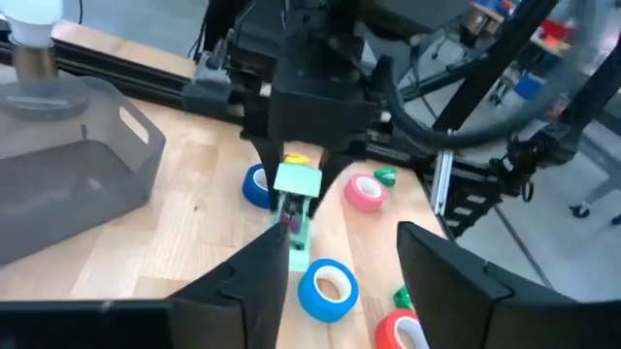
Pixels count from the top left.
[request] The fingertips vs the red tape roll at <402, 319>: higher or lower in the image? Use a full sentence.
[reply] In the image, the fingertips appear higher than the red tape roll at <402, 319>.
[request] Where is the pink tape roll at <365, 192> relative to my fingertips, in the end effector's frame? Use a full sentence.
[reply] Measured from the fingertips in the end effector's frame, the pink tape roll at <365, 192> lies 2.7 inches right, 5.2 inches down and 14.0 inches forward.
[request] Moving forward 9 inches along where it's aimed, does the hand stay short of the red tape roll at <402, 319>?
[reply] no
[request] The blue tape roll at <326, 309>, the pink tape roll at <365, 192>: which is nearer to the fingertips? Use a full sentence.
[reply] Between the blue tape roll at <326, 309> and the pink tape roll at <365, 192>, the end effector is closest to the blue tape roll.
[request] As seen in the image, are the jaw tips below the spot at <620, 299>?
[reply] No.
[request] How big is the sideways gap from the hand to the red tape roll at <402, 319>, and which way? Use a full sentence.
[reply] Relative to the jaws, the side-to-side position of the red tape roll at <402, 319> is 3.3 inches right.
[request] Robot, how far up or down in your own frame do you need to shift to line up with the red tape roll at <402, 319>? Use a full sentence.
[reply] The gripper's vertical error to the red tape roll at <402, 319>, expressed in its own frame, is 7.9 inches down.
